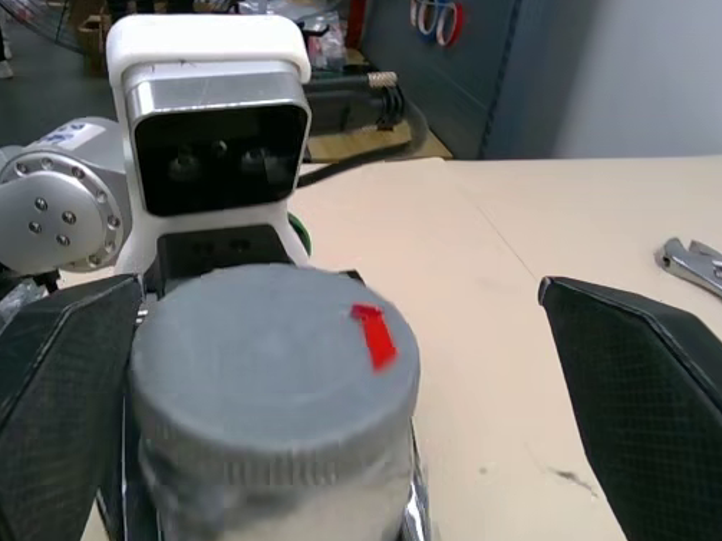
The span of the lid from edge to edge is 4.3 centimeters.
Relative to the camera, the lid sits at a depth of 8.0 centimeters.
